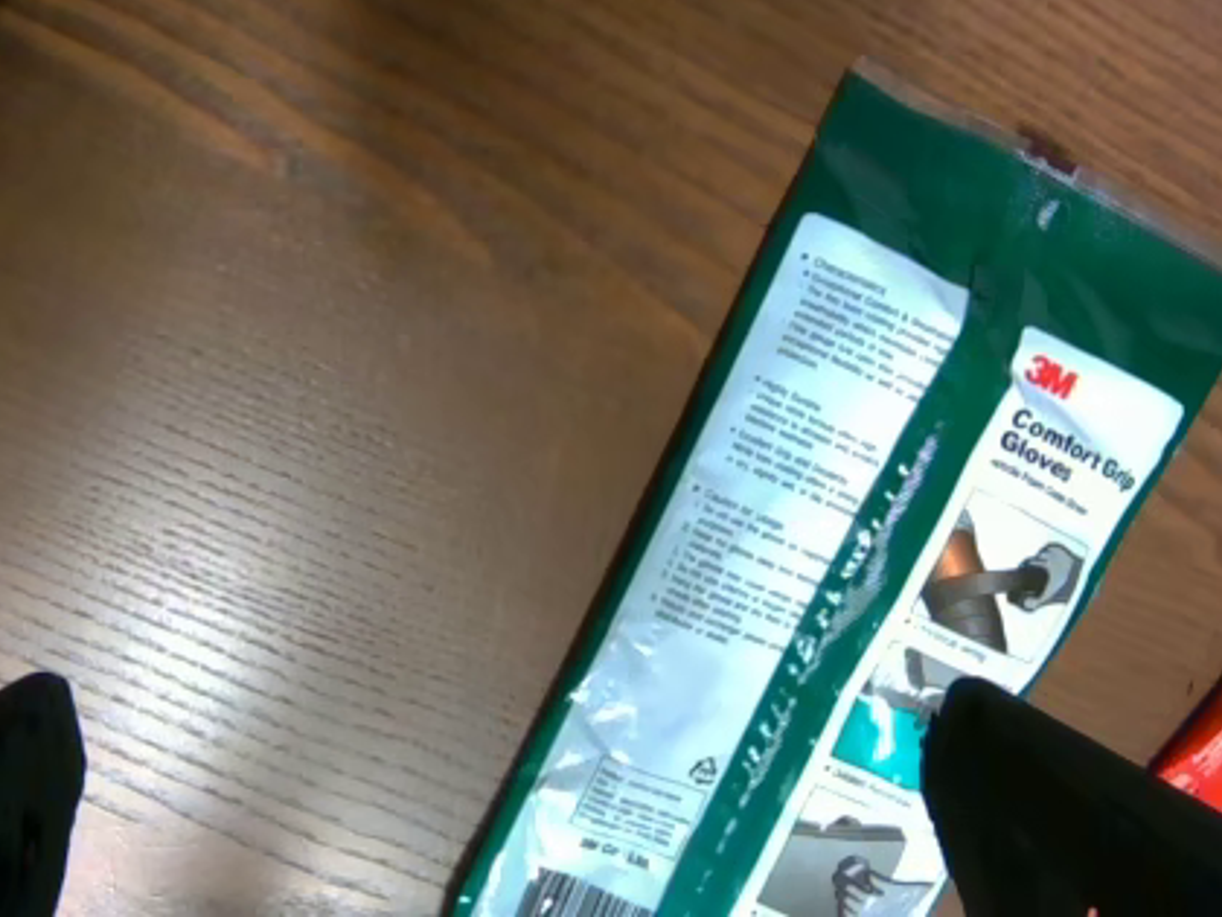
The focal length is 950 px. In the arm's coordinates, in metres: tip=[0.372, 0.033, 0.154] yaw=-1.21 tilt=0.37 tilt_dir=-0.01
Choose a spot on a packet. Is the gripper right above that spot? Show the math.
Packet: pixel (976, 336)
Spot straight below the gripper: (408, 453)
Gap right in the image ~ 0.152 m
Gap up in the image ~ 0.034 m
Image right, in the arm's axes = (cos(yaw), sin(yaw)) = (cos(-1.21), sin(-1.21)) = (0.353, -0.936)
Image up, in the arm's axes = (-sin(yaw), cos(yaw)) = (0.936, 0.353)
Move = gap right * image right + gap up * image up = 0.152 * (0.353, -0.936) + 0.034 * (0.936, 0.353) = (0.085, -0.130) m
Goal = tip + move = (0.372, 0.033) + (0.085, -0.130) = (0.457, -0.097) m
Distance to move = sqrt(0.085**2 + (-0.130)**2) = 0.155 m
Lined up (within 0.02 m)? 0.155 >= 0.02, so no
